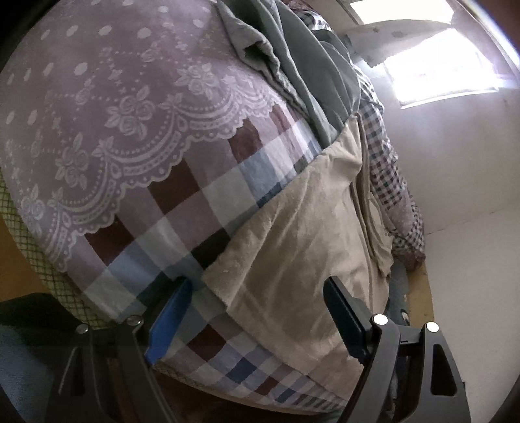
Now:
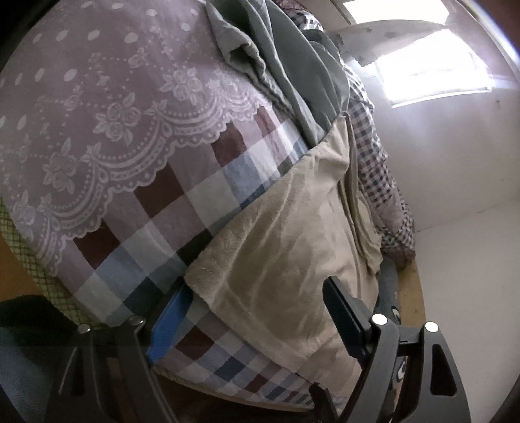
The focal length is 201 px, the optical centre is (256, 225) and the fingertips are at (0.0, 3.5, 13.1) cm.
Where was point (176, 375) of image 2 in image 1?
[186, 377]
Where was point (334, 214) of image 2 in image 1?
[348, 214]
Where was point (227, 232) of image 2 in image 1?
[248, 232]
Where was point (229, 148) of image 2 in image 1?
[245, 144]
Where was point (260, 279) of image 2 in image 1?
[276, 280]
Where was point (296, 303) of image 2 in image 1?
[311, 304]
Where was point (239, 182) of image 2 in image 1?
[256, 179]
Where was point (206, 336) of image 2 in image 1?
[220, 337]
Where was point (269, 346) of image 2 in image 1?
[283, 348]
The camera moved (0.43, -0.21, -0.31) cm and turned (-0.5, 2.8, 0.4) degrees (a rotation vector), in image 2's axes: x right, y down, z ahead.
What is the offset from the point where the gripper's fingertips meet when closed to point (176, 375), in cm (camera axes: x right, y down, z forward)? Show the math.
In image 1: (186, 377)
Lens distortion: too large to triangulate
Depth by eye ≈ 11.2 cm
Right of the camera ≈ -6.1 cm
Down from the camera ≈ 11.4 cm
Offset = (right, down, depth) − fingertips = (-6.1, 11.4, 11.2) − (0.0, 3.5, 13.1) = (-6.1, 7.9, -1.9) cm
If I closed now, would that point be between the fingertips? no
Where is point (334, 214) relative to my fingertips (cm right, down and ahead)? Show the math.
In image 1: (348, 214)
Lens distortion: small
With the camera's turn undone = (348, 214) rotated by (0.5, -2.8, -0.4) degrees = (336, 212)
Shift in x = 336 − 334 = 2 px, too small to triangulate
Depth by eye ≈ 24.2 cm
Right of the camera ≈ 10.1 cm
Down from the camera ≈ -1.5 cm
Offset = (right, down, depth) − fingertips = (10.1, -1.5, 24.2) − (0.0, 3.5, 13.1) = (10.1, -5.0, 11.1) cm
If I closed now, would that point be between the fingertips? no
